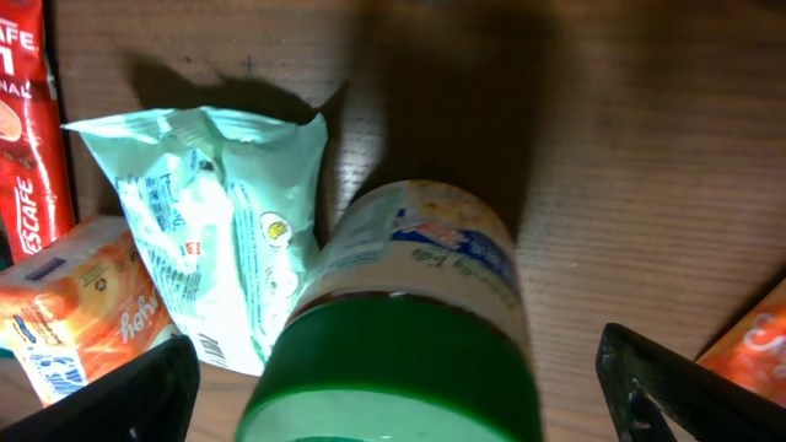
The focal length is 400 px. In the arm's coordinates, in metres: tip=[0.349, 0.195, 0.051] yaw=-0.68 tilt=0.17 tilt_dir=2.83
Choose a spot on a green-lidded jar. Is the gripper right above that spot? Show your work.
Green-lidded jar: at (399, 366)
Where the gripper would land: (416, 235)
Gap right in the picture ≈ 0.005 m, after correcting for the viewing angle (in raw pixels, the point is left of the landing spot)
Gap up in the picture ≈ 0.019 m, after correcting for the viewing angle (in raw pixels, the point is below the landing spot)
Picture right, in the arm's axes = (cos(yaw), sin(yaw)) = (cos(-0.68), sin(-0.68)) = (0.778, -0.629)
Picture up, in the arm's axes = (-sin(yaw), cos(yaw)) = (0.629, 0.778)
Move = gap right · picture right + gap up · picture up = 0.005 · (0.778, -0.629) + 0.019 · (0.629, 0.778) = (0.016, 0.012) m
Goal = tip + move = (0.349, 0.195) + (0.016, 0.012) = (0.365, 0.207) m
Distance to move = √(0.016² + 0.012²) = 0.02000 m
Lined up (within 0.02 m)? 0.02000 ≥ 0.02, so no
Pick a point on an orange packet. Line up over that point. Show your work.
Orange packet: at (86, 318)
Where the gripper would land: (416, 235)
Gap right in the picture ≈ -0.112 m
Gap up in the picture ≈ -0.021 m
Picture right, in the arm's axes = (cos(yaw), sin(yaw)) = (cos(-0.68), sin(-0.68)) = (0.778, -0.629)
Picture up, in the arm's axes = (-sin(yaw), cos(yaw)) = (0.629, 0.778)
Move = gap right · picture right + gap up · picture up = -0.112 · (0.778, -0.629) + (-0.021) · (0.629, 0.778) = (-0.100, 0.054) m
Goal = tip + move = (0.349, 0.195) + (-0.100, 0.054) = (0.249, 0.249) m
Distance to move = √((-0.100)² + 0.054²) = 0.114 m
Already lined up (within 0.02 m)? 0.114 ≥ 0.02, so no
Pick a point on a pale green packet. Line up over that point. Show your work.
Pale green packet: at (211, 167)
Where the gripper would land: (416, 235)
Gap right in the picture ≈ -0.064 m
Gap up in the picture ≈ 0.031 m
Picture right, in the arm's axes = (cos(yaw), sin(yaw)) = (cos(-0.68), sin(-0.68)) = (0.778, -0.629)
Picture up, in the arm's axes = (-sin(yaw), cos(yaw)) = (0.629, 0.778)
Move = gap right · picture right + gap up · picture up = -0.064 · (0.778, -0.629) + 0.031 · (0.629, 0.778) = (-0.030, 0.064) m
Goal = tip + move = (0.349, 0.195) + (-0.030, 0.064) = (0.319, 0.259) m
Distance to move = √((-0.030)² + 0.064²) = 0.071 m
Already lined up (within 0.02 m)? 0.071 ≥ 0.02, so no
